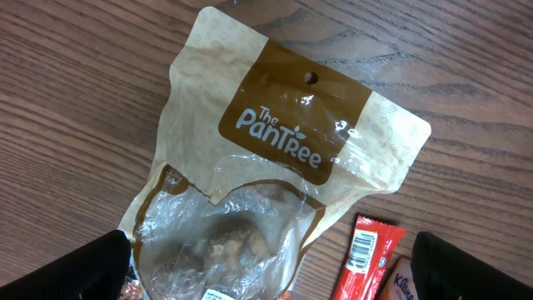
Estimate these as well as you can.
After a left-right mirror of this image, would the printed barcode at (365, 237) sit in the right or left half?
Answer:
left
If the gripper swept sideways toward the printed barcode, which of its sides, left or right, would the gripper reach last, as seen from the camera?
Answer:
right
